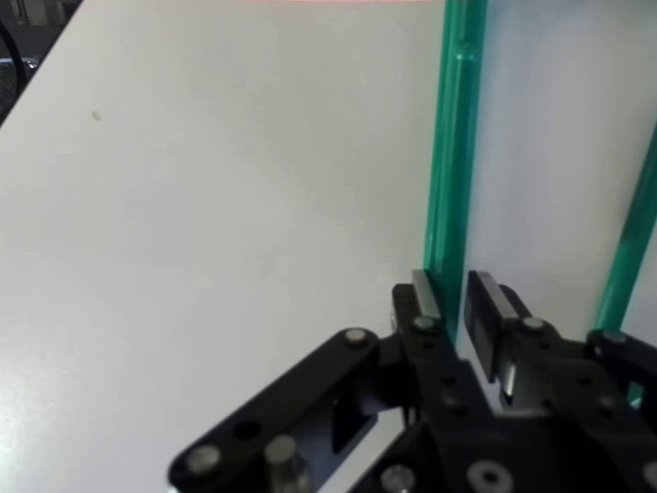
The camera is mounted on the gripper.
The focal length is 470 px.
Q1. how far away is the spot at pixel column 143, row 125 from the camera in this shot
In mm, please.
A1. The spot at pixel column 143, row 125 sits about 170mm away.

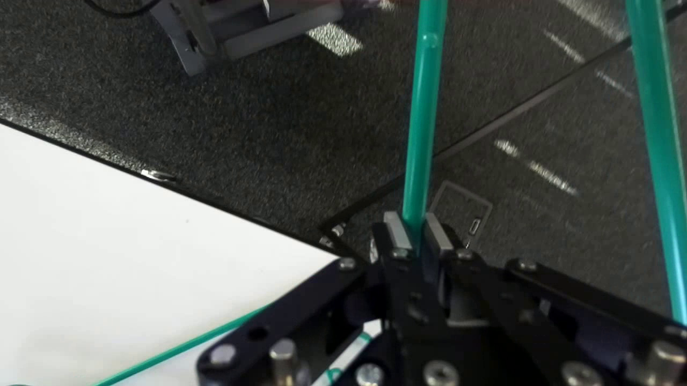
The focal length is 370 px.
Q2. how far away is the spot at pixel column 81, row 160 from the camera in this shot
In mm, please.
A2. The spot at pixel column 81, row 160 sits about 371mm away.

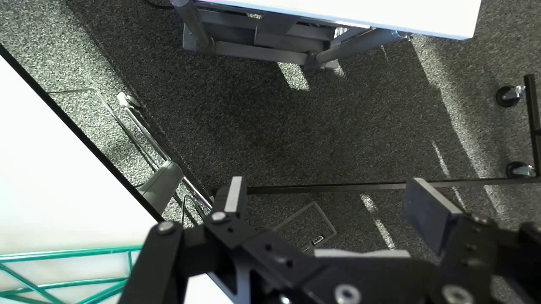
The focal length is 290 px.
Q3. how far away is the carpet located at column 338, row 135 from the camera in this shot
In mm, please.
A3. The carpet located at column 338, row 135 sits about 1321mm away.

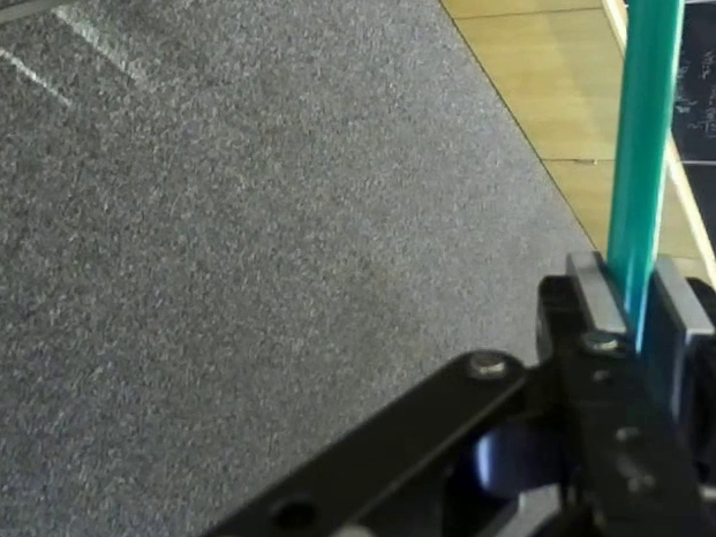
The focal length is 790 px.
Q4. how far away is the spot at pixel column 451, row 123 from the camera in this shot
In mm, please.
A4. The spot at pixel column 451, row 123 sits about 3125mm away.

